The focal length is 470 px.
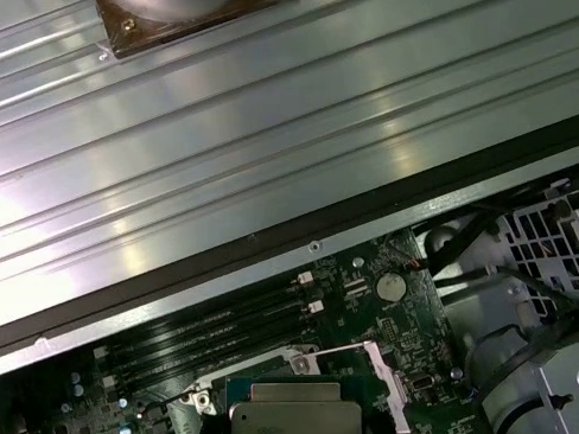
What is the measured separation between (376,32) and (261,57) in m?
0.095

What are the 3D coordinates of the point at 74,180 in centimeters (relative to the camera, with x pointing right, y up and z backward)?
(-17.4, 2.9, -36.9)

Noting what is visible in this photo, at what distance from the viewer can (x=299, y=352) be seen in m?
0.320

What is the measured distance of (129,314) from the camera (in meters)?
0.181

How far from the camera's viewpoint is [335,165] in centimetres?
37.7

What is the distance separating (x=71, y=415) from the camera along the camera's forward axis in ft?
1.027

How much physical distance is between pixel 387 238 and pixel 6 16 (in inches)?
14.27

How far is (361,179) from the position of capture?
0.376m

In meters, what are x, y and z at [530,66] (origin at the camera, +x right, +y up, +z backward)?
(0.193, 0.120, -0.391)

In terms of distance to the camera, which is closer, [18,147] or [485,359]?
[485,359]

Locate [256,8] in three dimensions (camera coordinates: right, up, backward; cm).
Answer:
(-2.7, 16.9, -38.5)

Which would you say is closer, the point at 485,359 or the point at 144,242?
the point at 485,359

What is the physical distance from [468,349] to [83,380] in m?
0.273

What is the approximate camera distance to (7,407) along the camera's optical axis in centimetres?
27.3

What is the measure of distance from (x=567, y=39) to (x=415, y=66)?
0.124 metres

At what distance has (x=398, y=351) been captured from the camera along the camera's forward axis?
1.073 feet

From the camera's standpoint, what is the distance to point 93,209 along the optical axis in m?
0.367

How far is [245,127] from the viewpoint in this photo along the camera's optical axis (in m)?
0.379

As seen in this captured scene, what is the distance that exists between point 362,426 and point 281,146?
261 millimetres

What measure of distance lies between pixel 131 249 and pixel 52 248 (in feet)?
0.209

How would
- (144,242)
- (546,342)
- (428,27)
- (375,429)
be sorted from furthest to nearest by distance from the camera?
(428,27), (144,242), (546,342), (375,429)

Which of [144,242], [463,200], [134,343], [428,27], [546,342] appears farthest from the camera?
[428,27]

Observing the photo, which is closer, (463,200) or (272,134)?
(463,200)
